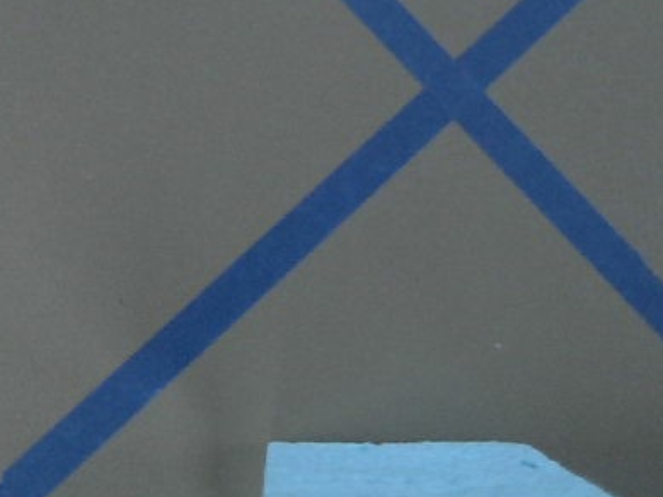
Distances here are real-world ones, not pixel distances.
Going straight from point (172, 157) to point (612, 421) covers 12cm.
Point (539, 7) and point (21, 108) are 12cm apart.
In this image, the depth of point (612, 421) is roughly 18cm.
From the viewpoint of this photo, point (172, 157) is 18cm away.
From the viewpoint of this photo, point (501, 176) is 18cm away.
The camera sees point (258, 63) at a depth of 18cm.
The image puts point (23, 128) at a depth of 17cm.
